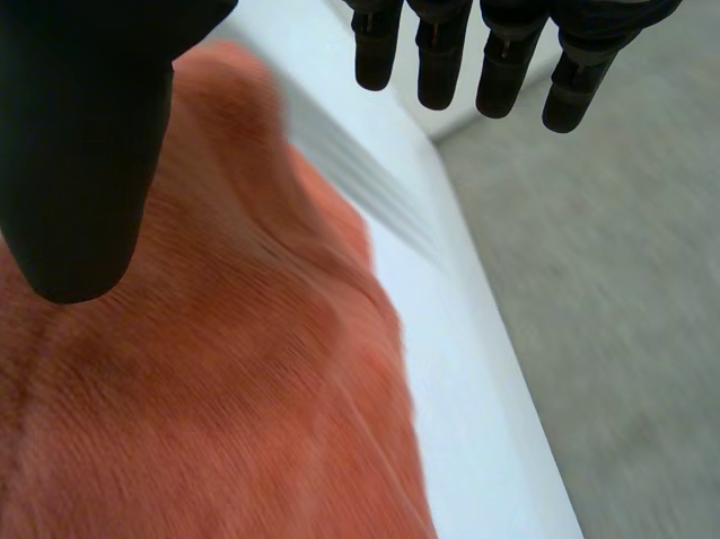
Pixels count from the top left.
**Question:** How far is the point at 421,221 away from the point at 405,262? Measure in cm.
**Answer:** 12 cm or so.

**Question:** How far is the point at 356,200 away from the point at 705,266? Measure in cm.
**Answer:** 47 cm or so.

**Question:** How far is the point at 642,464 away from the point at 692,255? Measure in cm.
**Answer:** 27 cm or so.

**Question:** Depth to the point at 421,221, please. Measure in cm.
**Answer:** Estimated at 53 cm.

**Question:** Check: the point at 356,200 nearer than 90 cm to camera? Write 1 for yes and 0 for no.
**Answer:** 1

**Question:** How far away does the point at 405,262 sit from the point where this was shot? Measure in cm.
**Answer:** Depth: 42 cm.

